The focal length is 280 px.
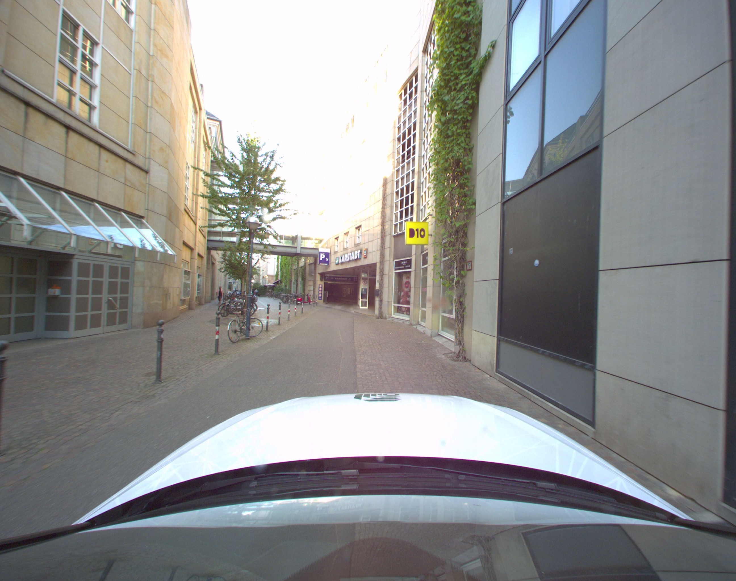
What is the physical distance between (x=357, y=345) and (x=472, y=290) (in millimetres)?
3554

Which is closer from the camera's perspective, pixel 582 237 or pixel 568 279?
pixel 582 237

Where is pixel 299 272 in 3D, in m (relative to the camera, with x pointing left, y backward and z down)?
(10.34, -38.41, -2.23)

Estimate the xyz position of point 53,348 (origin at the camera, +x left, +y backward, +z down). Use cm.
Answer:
(756, -651, 139)

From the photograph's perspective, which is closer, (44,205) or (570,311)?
(570,311)

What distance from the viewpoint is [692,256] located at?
6.67 feet

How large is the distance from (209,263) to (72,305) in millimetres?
20654

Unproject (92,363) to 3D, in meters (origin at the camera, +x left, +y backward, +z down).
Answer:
(5.62, -5.52, 1.48)

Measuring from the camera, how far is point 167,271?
1120 cm

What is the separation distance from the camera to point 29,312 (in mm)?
7438

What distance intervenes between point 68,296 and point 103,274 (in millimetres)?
1084

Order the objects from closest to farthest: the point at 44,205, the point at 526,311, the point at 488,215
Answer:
the point at 526,311 → the point at 488,215 → the point at 44,205

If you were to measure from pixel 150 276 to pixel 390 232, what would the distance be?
1086 cm

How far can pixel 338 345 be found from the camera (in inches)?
307

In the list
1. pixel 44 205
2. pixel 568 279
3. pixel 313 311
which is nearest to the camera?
pixel 568 279

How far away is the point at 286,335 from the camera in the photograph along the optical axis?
31.8 ft

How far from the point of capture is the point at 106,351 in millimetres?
6397

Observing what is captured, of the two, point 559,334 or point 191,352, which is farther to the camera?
point 191,352

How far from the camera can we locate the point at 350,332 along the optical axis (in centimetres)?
1000

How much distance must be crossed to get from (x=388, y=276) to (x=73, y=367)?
40.0 feet

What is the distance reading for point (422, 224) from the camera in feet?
32.3

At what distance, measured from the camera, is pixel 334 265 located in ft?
78.9

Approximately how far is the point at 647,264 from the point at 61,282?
12.2m
